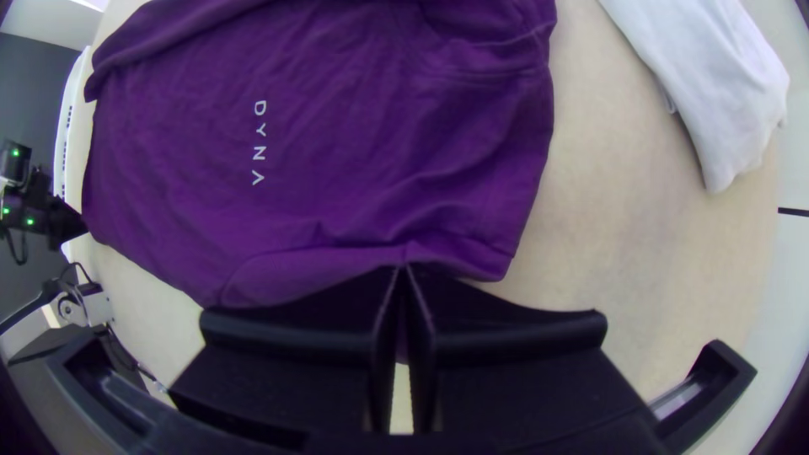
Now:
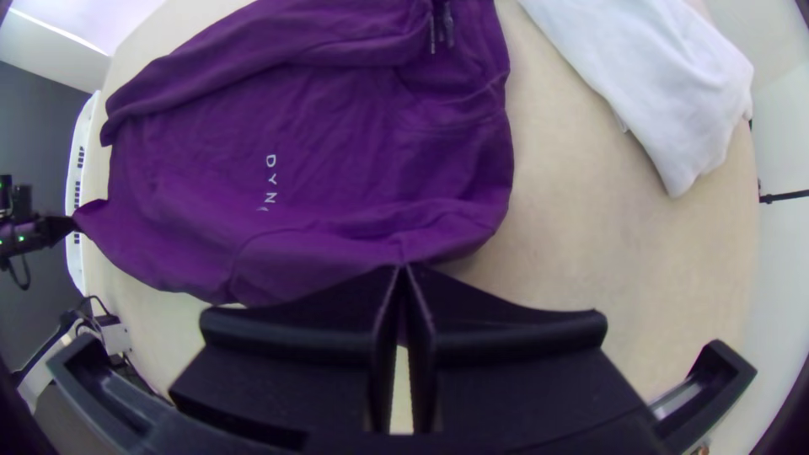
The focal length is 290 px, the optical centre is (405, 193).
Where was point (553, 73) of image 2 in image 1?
[600, 35]
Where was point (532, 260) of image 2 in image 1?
[567, 246]
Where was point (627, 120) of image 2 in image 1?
[677, 100]
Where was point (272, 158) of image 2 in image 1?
[262, 105]
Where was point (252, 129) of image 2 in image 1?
[241, 72]
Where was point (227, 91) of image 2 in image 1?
[216, 31]
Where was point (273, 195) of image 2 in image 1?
[262, 149]
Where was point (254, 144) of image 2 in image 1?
[241, 89]
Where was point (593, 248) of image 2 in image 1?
[631, 238]
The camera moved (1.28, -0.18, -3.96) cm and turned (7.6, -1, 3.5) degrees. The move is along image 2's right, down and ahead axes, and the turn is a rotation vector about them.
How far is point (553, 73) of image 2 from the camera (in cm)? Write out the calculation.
In image 1: (600, 35)
Lens distortion: too large to triangulate
Depth by eye ≈ 19.0 cm
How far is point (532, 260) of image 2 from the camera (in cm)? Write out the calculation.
In image 1: (567, 246)
Lens distortion: too large to triangulate
Depth by eye ≈ 18.3 cm
